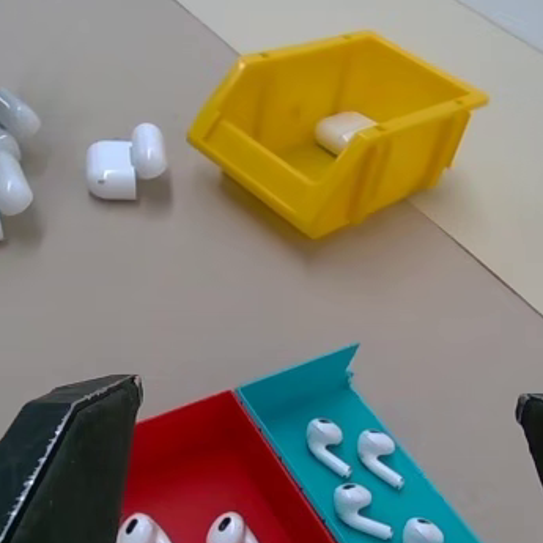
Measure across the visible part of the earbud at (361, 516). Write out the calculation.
Physical size ~ 2.4 cm
Endpoints: (343, 485), (372, 535)
Size in pixels = sqrt((372 - 343)**2 + (535 - 485)**2) = 58 px
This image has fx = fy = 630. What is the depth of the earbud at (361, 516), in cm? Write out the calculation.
Depth = focal length * physical size / size in pixels = 630 * 2.4 / 58 = 26.1 cm
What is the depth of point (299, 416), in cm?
30.1
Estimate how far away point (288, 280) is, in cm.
36.9
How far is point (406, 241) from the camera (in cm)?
41.8
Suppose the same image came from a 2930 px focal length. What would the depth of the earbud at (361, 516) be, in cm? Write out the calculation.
Depth = focal length * physical size / size in pixels = 2930 * 2.4 / 58 = 121.2 cm
